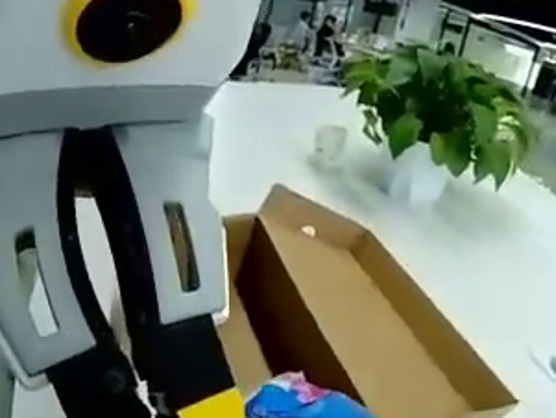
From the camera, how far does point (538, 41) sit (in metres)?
4.792

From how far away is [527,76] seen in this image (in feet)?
15.978

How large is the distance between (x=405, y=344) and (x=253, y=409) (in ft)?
0.843

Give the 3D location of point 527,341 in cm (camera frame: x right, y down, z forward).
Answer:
(30.2, 16.3, 39.1)

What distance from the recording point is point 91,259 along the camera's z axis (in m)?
0.484

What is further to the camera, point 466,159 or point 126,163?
point 466,159

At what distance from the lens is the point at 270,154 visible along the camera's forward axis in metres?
0.875

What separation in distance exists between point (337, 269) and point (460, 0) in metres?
6.626

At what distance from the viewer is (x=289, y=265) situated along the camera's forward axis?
1.174 feet

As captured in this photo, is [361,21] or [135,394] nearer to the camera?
[135,394]

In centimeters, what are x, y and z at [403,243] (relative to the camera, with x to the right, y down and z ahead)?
(19.4, 5.3, 58.3)

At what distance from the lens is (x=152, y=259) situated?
0.104m

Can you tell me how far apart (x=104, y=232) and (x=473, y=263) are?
0.567 meters

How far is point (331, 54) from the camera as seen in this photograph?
5.385 meters

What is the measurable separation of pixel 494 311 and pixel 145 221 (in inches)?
18.95

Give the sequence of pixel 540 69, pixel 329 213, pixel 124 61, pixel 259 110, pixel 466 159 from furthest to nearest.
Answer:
pixel 540 69, pixel 259 110, pixel 466 159, pixel 329 213, pixel 124 61

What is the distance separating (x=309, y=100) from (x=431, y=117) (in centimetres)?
91.9

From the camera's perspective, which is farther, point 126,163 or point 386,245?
point 386,245

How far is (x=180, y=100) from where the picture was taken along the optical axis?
0.342 feet

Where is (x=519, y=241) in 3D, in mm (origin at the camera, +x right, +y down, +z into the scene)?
(450, 55, 631)

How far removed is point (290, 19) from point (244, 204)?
20.371 feet

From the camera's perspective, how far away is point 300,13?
5.972m

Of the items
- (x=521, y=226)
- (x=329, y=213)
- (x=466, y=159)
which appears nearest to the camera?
(x=329, y=213)
